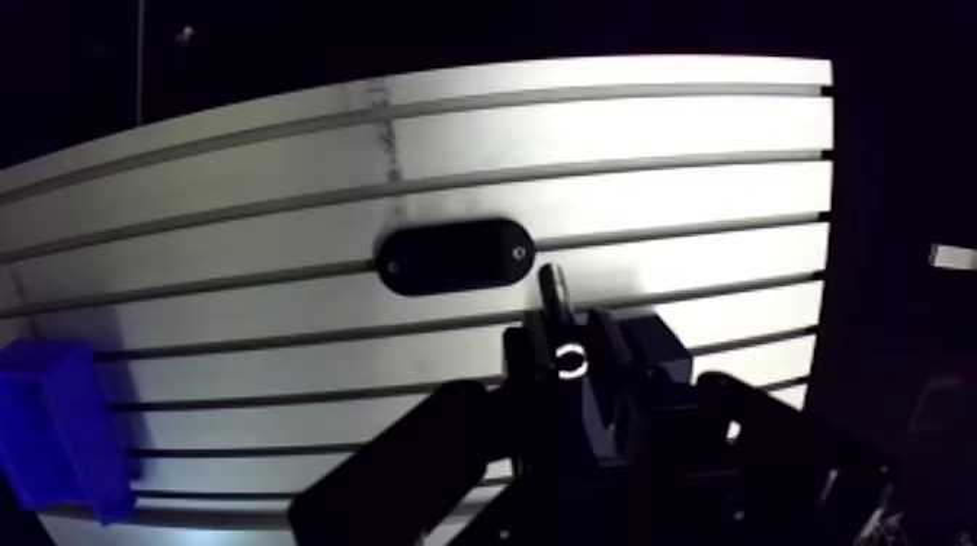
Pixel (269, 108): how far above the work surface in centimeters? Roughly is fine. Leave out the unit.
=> 0
